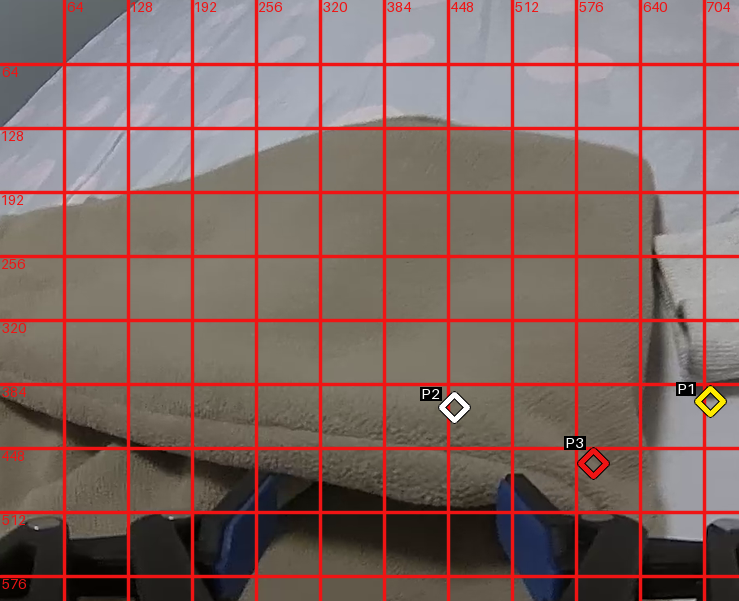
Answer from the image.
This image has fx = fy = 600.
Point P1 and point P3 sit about 9.2 cm from each other.
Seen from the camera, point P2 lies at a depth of 19.1 cm.
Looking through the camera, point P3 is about 18.3 cm away.
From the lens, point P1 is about 23.4 cm away.
